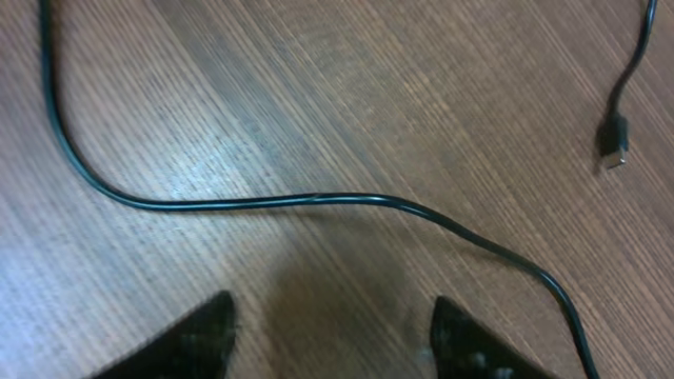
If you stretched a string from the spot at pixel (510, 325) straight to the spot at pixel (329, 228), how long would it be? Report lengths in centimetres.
about 8.4 centimetres
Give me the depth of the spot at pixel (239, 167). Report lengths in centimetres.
about 12.2 centimetres
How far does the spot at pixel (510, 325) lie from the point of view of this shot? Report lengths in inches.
about 5.4 inches
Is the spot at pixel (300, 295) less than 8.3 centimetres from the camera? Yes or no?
no
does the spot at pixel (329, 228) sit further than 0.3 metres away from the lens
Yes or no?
no
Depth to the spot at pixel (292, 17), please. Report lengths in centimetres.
about 13.4 centimetres
